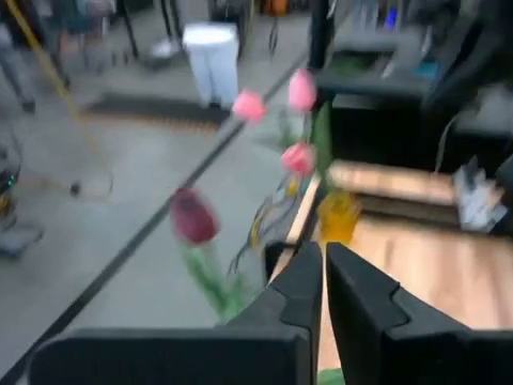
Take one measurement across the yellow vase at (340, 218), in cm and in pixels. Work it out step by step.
Physical size ≈ 7.3 cm
Edge pixels: (318, 211), (356, 223)
Size in the image = sqrt((356 - 318)^2 + (223 - 211)^2) = 40 px
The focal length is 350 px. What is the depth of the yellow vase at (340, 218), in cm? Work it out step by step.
Depth = focal length * physical size / size in the image = 350 * 7.3 / 40 = 63.9 cm
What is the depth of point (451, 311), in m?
0.535
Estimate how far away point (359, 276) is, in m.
0.080
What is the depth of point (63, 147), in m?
2.724
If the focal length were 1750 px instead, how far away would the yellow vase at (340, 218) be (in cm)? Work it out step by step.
Depth = focal length * physical size / size in the image = 1750 * 7.3 / 40 = 319.4 cm
